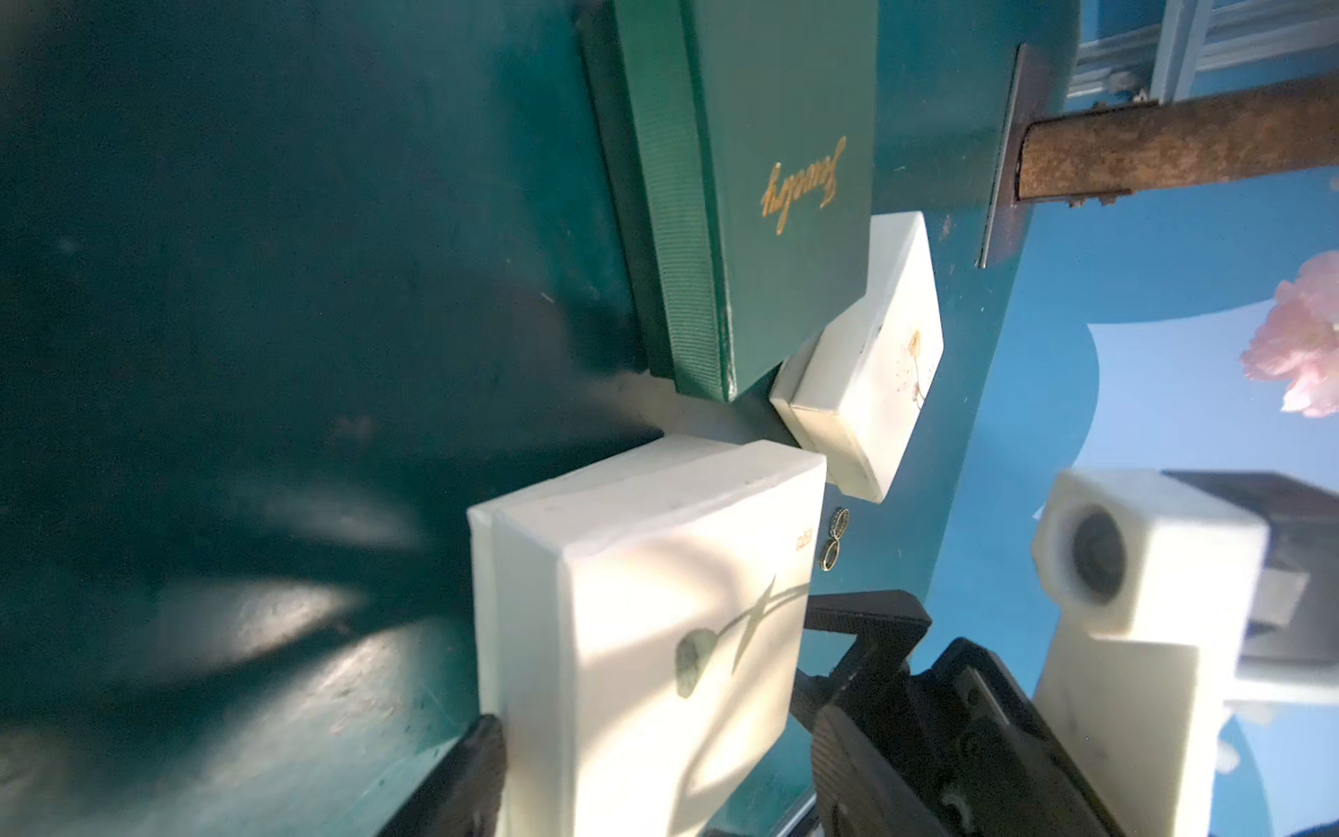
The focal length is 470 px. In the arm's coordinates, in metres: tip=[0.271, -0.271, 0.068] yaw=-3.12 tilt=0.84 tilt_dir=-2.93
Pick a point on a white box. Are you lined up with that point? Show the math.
White box: pixel (644, 562)
Going straight down, the gripper lands at: (644, 696)
Offset right in the image ≈ 0.001 m
Offset up in the image ≈ 0.030 m
Image right, in the arm's axes = (cos(yaw), sin(yaw)) = (cos(-3.12), sin(-3.12)) = (-1.000, -0.022)
Image up, in the arm's axes = (-sin(yaw), cos(yaw)) = (0.022, -1.000)
Move = offset right × image right + offset up × image up = 0.001 × (-1.000, -0.022) + 0.030 × (0.022, -1.000) = (0.000, -0.030) m
Goal = tip + move = (0.271, -0.271) + (0.000, -0.030) = (0.271, -0.301) m
Length of the move = √(0.000² + (-0.030)²) = 0.030 m
Lined up (within 0.02 m)? 0.030 ≥ 0.02, so no
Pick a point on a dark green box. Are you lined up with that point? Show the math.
Dark green box: pixel (732, 88)
Going straight down, the gripper lands at: (644, 696)
Offset right in the image ≈ 0.037 m
Offset up in the image ≈ 0.112 m
Image right, in the arm's axes = (cos(yaw), sin(yaw)) = (cos(-3.12), sin(-3.12)) = (-1.000, -0.022)
Image up, in the arm's axes = (-sin(yaw), cos(yaw)) = (0.022, -1.000)
Move = offset right × image right + offset up × image up = 0.037 × (-1.000, -0.022) + 0.112 × (0.022, -1.000) = (-0.035, -0.113) m
Goal = tip + move = (0.271, -0.271) + (-0.035, -0.113) = (0.236, -0.384) m
Length of the move = √((-0.035)² + (-0.113)²) = 0.118 m
Lined up (within 0.02 m)? 0.118 ≥ 0.02, so no
